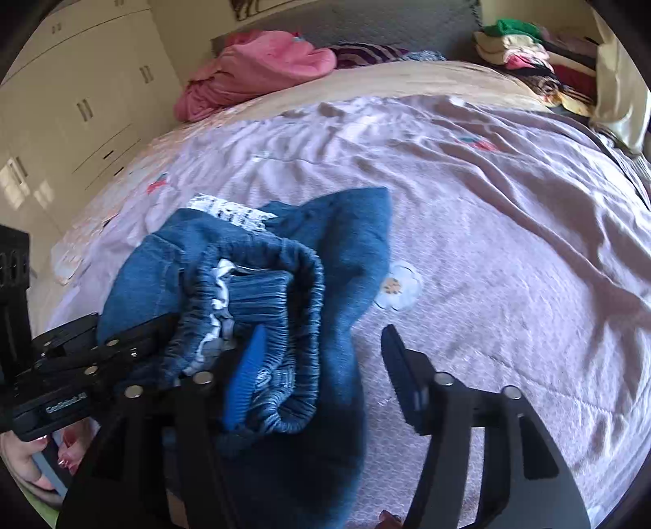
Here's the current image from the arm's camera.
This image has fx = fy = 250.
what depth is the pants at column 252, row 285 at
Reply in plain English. Close to 10.5 cm.
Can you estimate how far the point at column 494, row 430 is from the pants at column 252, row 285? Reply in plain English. roughly 10.9 cm
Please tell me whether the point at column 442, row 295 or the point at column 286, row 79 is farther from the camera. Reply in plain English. That would be the point at column 286, row 79.
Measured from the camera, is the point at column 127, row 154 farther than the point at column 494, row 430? yes
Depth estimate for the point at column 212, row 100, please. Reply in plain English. 103.8 cm from the camera.
